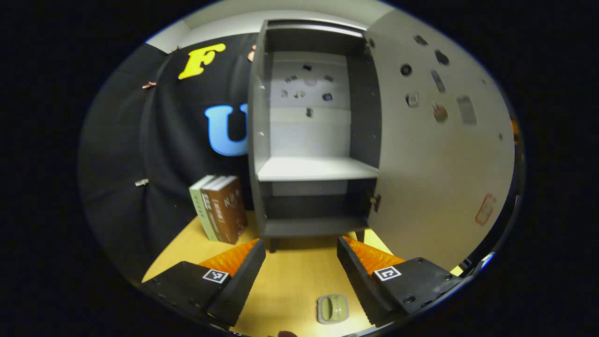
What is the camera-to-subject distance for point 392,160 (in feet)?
1.07

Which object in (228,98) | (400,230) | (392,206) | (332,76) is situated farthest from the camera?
(228,98)

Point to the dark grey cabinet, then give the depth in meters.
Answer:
[311, 140], 0.656 meters

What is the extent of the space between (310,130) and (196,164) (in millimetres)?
672

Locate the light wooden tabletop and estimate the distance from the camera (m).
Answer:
(290, 276), 0.358 m

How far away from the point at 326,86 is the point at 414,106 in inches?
18.84

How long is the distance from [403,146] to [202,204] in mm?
641

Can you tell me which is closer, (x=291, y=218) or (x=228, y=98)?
(x=291, y=218)

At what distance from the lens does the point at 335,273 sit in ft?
1.19

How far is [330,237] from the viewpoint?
55.1 cm

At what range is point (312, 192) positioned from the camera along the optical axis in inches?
27.34

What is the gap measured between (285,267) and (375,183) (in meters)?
0.42

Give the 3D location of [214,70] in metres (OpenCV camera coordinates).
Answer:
(-0.503, -0.678, 0.593)

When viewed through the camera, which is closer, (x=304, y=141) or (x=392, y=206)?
(x=392, y=206)

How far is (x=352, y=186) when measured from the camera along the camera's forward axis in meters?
0.60

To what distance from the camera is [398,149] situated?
30.1cm

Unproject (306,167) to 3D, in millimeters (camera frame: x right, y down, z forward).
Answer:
(24, -8, 454)

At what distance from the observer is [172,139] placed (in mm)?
640

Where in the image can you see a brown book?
(220, 213)

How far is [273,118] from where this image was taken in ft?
2.00
